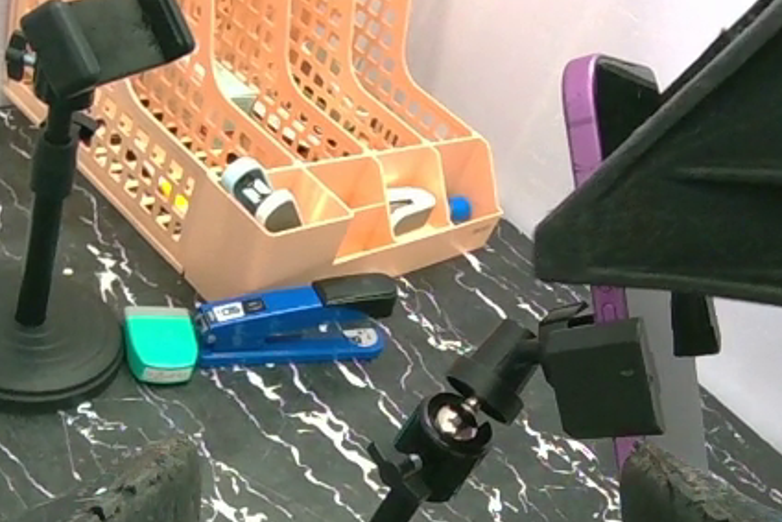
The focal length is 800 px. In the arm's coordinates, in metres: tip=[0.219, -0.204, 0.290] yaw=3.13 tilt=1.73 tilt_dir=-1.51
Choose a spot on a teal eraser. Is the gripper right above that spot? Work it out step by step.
Teal eraser: pixel (161, 329)
Going straight down, the gripper lands: below the image
Error right in the image ≈ -0.065 m
Error up in the image ≈ 0.303 m
Image right, in the arm's axes = (cos(yaw), sin(yaw)) = (cos(3.13), sin(3.13)) = (-1.000, 0.012)
Image up, in the arm's axes = (-sin(yaw), cos(yaw)) = (-0.012, -1.000)
Move = error right * image right + error up * image up = -0.065 * (-1.000, 0.012) + 0.303 * (-0.012, -1.000) = (0.061, -0.304) m
New position = tip + move = (0.219, -0.204) + (0.061, -0.304) = (0.280, -0.508) m
Distance to move = sqrt(0.061^2 + (-0.304)^2) = 0.310 m
Lined up (within 0.02 m)? 0.310 >= 0.02, so no
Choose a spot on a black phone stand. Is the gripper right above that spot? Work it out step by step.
Black phone stand: pixel (19, 342)
Going straight down, the gripper lands: below the image
Error right in the image ≈ -0.137 m
Error up in the image ≈ 0.259 m
Image right, in the arm's axes = (cos(yaw), sin(yaw)) = (cos(3.13), sin(3.13)) = (-1.000, 0.012)
Image up, in the arm's axes = (-sin(yaw), cos(yaw)) = (-0.012, -1.000)
Move = error right * image right + error up * image up = -0.137 * (-1.000, 0.012) + 0.259 * (-0.012, -1.000) = (0.134, -0.261) m
New position = tip + move = (0.219, -0.204) + (0.134, -0.261) = (0.353, -0.465) m
Distance to move = sqrt(0.134^2 + (-0.261)^2) = 0.293 m
Lined up (within 0.02 m)? 0.293 >= 0.02, so no
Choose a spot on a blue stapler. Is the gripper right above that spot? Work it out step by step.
Blue stapler: pixel (290, 325)
Going straight down, the gripper lands: below the image
Error right in the image ≈ 0.015 m
Error up in the image ≈ 0.336 m
Image right, in the arm's axes = (cos(yaw), sin(yaw)) = (cos(3.13), sin(3.13)) = (-1.000, 0.012)
Image up, in the arm's axes = (-sin(yaw), cos(yaw)) = (-0.012, -1.000)
Move = error right * image right + error up * image up = 0.015 * (-1.000, 0.012) + 0.336 * (-0.012, -1.000) = (-0.019, -0.336) m
New position = tip + move = (0.219, -0.204) + (-0.019, -0.336) = (0.200, -0.540) m
Distance to move = sqrt((-0.019)^2 + (-0.336)^2) = 0.337 m
Lined up (within 0.02 m)? 0.337 >= 0.02, so no
